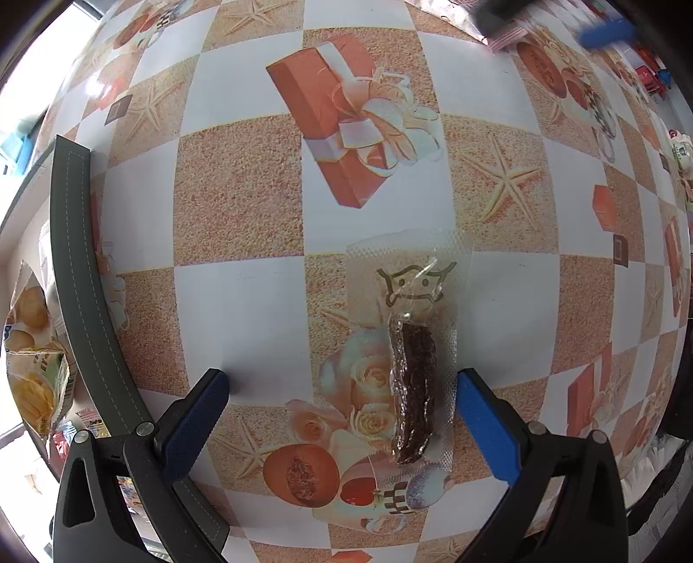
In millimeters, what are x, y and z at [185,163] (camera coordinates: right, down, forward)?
(-74, -63, 101)

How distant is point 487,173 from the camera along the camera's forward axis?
0.099 meters

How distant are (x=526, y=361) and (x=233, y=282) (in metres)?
0.147

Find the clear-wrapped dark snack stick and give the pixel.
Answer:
[412, 390]

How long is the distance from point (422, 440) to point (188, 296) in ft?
0.422

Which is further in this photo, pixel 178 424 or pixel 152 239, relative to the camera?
pixel 152 239

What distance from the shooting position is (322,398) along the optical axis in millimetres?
113

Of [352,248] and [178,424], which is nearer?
[178,424]

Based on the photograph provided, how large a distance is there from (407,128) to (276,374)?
12.4 centimetres

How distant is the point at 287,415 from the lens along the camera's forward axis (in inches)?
4.48

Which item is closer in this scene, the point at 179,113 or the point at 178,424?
the point at 178,424

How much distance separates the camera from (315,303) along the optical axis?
0.108 m

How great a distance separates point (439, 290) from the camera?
106mm

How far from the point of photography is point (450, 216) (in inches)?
4.04

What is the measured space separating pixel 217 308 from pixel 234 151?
0.071 metres

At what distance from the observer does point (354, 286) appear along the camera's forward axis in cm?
10.7

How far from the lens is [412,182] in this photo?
3.99 inches

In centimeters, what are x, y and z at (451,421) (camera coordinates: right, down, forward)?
(5.5, 6.3, 11.3)
